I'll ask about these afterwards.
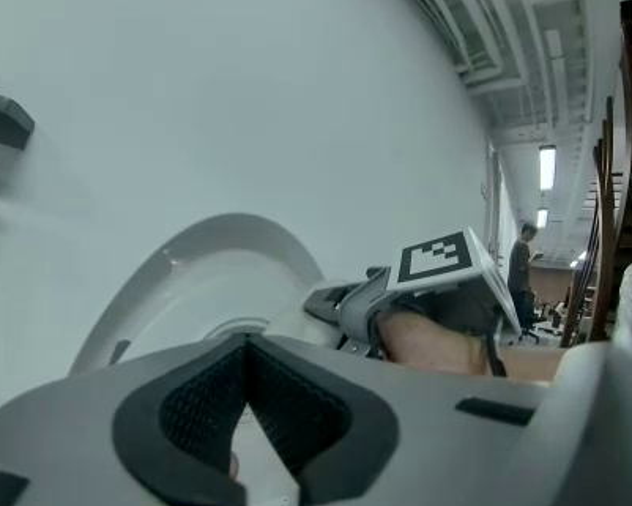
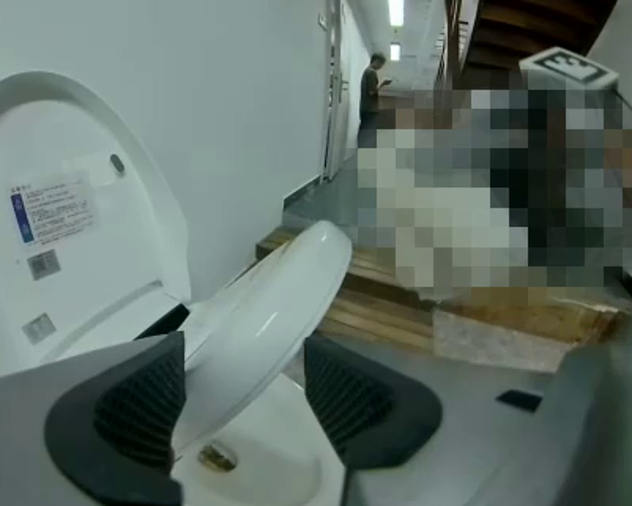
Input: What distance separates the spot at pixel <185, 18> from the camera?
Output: It's roughly 45.3 cm from the lens.
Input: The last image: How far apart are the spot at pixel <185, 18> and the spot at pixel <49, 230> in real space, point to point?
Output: Around 76.1 cm.
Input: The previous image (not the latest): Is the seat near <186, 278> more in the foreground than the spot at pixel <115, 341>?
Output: no
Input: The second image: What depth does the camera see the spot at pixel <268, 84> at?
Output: Close to 103.2 cm.
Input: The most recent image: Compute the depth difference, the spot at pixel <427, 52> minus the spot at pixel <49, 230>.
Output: 363.6 cm more distance.
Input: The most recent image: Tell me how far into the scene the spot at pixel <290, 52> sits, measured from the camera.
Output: Its depth is about 116.9 cm.
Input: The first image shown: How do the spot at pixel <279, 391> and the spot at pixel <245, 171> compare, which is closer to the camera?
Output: That's the spot at pixel <279, 391>.
